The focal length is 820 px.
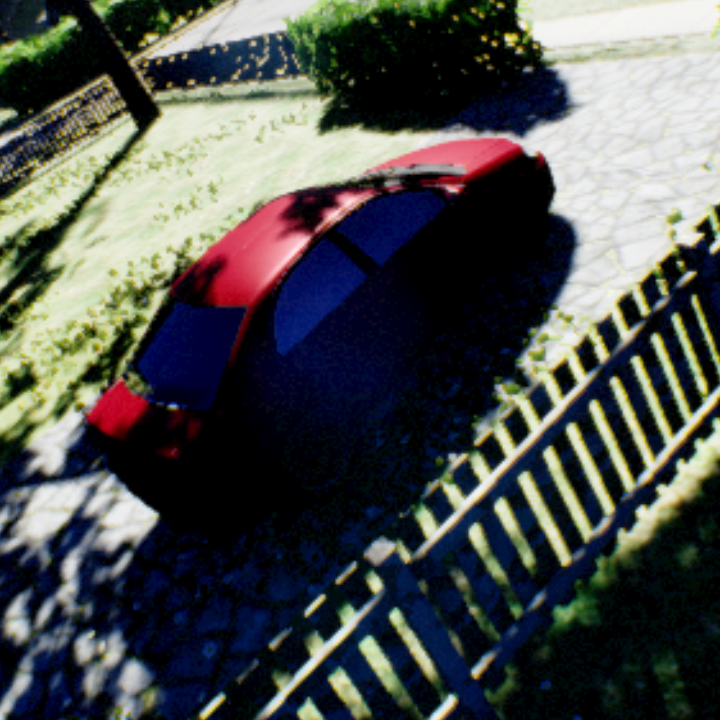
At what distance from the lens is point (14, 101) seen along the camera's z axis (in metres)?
37.3

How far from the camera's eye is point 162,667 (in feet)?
19.7

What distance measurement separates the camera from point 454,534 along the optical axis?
14.1 feet

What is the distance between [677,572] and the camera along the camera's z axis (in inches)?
193

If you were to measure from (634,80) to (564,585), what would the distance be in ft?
24.0

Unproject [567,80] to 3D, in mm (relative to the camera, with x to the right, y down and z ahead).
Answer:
(2828, -3868, 10939)

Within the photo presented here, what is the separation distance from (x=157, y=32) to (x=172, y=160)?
27.2m

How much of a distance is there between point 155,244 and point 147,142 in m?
8.22

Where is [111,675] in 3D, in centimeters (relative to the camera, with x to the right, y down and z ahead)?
(-177, 212, 618)

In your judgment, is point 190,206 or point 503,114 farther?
point 190,206

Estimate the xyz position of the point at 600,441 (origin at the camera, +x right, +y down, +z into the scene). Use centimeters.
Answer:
(130, 39, 482)

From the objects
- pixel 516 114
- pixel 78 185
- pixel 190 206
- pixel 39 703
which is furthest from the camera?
pixel 78 185

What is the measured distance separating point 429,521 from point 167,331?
249 centimetres

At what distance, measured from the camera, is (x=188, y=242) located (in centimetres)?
1265

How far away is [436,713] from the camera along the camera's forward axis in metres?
4.55

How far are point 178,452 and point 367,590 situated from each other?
7.08 ft

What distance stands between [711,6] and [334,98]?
7.23 metres

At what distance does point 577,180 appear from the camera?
8.67 m

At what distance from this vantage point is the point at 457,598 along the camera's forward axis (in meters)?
4.47

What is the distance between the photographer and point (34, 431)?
9782 mm

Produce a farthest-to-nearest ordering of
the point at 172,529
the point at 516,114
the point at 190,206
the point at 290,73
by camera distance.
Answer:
the point at 290,73, the point at 190,206, the point at 516,114, the point at 172,529

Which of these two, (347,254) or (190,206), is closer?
(347,254)

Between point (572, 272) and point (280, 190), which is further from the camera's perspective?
point (280, 190)
